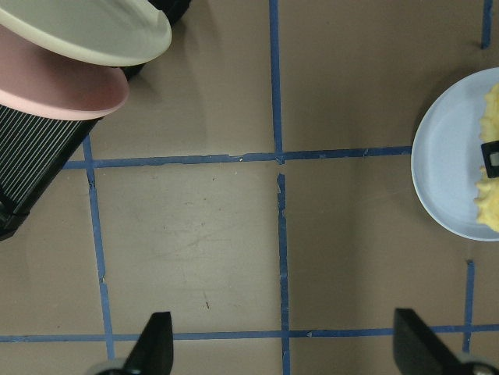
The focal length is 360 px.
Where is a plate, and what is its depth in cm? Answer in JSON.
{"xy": [446, 159], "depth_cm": 43.7}
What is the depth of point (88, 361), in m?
0.51
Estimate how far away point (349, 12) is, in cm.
41.8
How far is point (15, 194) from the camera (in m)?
0.44
